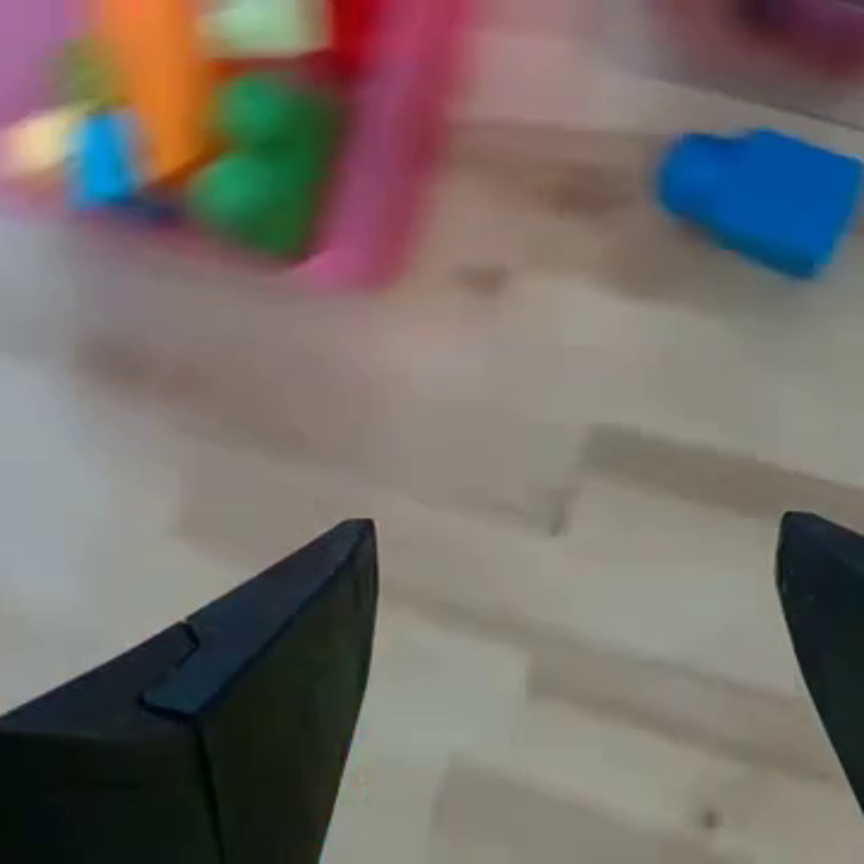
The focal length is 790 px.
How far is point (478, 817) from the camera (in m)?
0.283
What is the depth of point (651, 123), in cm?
27.7
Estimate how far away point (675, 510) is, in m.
0.270
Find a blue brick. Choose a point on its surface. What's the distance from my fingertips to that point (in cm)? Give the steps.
Where the fingertips would meet: pixel (598, 564), depth: about 10.9 cm
Blue brick: pixel (762, 195), depth: about 23.6 cm
Ahead = object depth - fingertip depth = 23.6 - 10.9 = 12.7 cm
Right of the fingertips: about 6.2 cm
Down from the fingertips: about -9.0 cm
Straight-line distance = sqrt(ahead^2 + right^2 + down^2) = sqrt(12.7^2 + 6.2^2 + (-9.0)^2) = 16.8 cm
